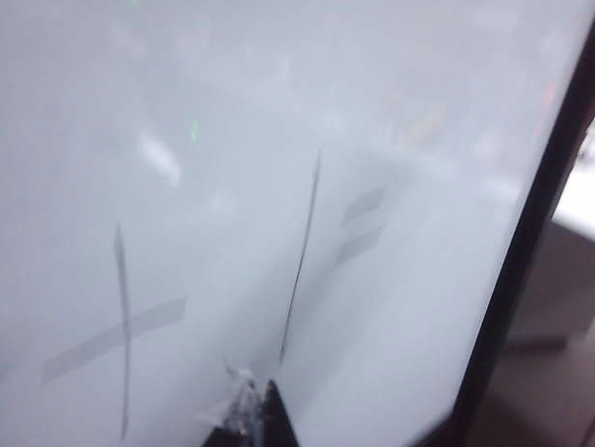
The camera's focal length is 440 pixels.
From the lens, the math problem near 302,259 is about 10 inches away.
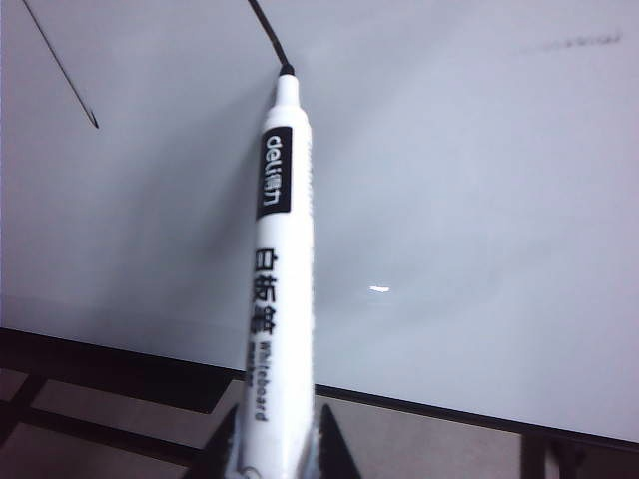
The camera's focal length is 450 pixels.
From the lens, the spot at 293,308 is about 4 inches away.
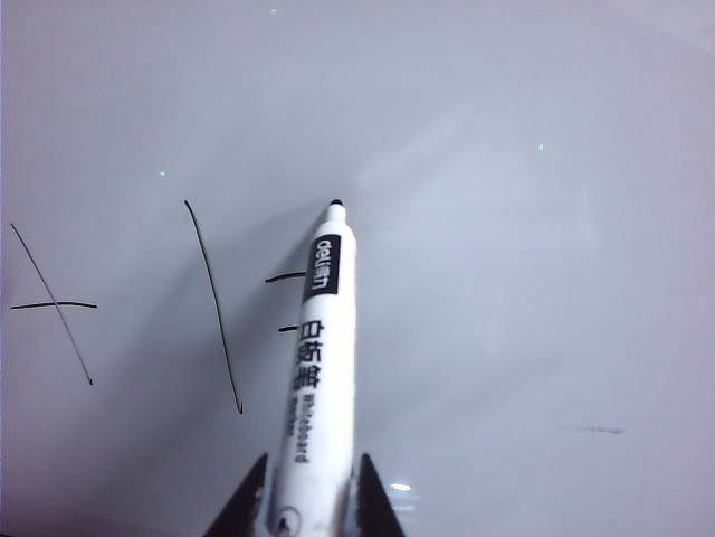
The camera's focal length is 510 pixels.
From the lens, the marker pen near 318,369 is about 4 inches away.
